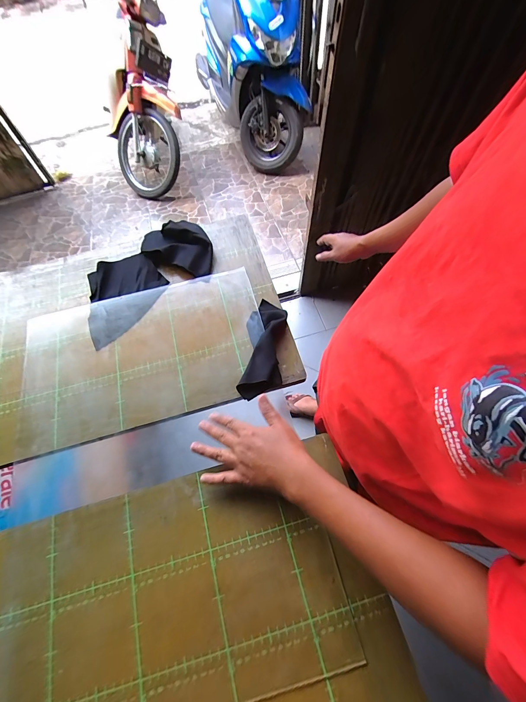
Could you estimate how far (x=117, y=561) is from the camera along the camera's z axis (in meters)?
0.396

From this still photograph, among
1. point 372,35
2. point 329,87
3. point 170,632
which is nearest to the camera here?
point 170,632

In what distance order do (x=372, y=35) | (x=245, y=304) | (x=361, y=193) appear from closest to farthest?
(x=245, y=304) → (x=372, y=35) → (x=361, y=193)

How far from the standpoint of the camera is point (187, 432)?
46.3cm

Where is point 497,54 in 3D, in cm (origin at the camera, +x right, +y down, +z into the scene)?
(64.2, -81.1, 83.4)

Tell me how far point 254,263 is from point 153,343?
0.247 meters

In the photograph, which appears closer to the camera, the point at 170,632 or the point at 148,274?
the point at 170,632

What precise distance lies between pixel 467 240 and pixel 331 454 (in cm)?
32.1

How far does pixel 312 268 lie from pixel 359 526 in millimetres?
1318

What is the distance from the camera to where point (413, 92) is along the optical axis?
2.858 ft

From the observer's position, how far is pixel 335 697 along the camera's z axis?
33.2 centimetres

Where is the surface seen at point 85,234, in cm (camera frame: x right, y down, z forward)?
(-119.5, -78.4, 205.7)

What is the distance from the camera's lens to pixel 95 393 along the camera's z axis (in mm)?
502

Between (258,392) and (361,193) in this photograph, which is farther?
(361,193)

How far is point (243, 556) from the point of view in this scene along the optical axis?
0.392 meters

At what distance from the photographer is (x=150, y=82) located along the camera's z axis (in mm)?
1851

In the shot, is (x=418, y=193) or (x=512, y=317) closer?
(x=512, y=317)

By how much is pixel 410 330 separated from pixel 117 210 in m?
2.383

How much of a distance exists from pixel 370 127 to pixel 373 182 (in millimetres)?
209

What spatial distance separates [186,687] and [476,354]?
0.459 m

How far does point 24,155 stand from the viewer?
6.873 feet

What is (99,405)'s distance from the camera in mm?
490

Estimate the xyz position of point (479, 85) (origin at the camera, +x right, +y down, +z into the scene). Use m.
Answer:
(0.641, -0.784, 0.903)
